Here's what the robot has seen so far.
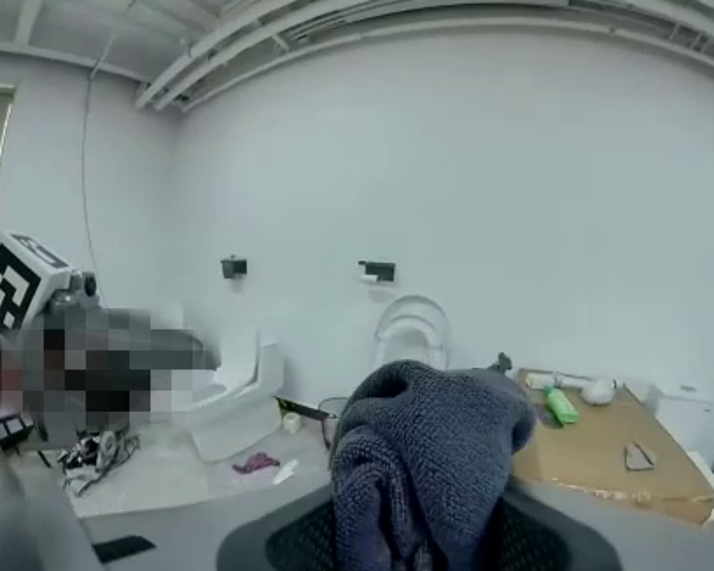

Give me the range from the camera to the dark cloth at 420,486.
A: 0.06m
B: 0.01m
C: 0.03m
A
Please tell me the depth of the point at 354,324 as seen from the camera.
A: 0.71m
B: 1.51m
B
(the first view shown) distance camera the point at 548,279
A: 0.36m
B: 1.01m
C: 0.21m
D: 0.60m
B
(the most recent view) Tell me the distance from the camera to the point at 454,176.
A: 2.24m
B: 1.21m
B
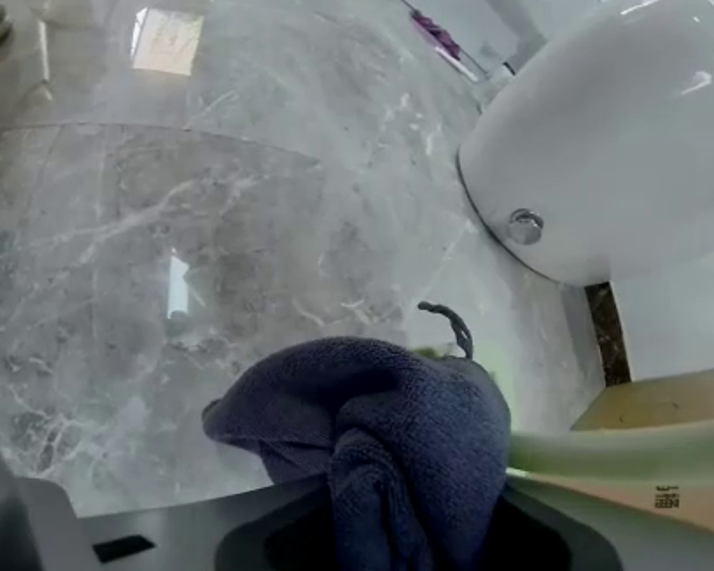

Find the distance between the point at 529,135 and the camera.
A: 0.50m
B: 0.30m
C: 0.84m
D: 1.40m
B
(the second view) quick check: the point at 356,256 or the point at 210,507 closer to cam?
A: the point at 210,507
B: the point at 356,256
A
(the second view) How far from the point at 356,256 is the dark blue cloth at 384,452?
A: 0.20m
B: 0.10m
A
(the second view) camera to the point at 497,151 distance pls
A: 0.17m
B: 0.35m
B
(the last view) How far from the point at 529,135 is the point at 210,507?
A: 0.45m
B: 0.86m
A
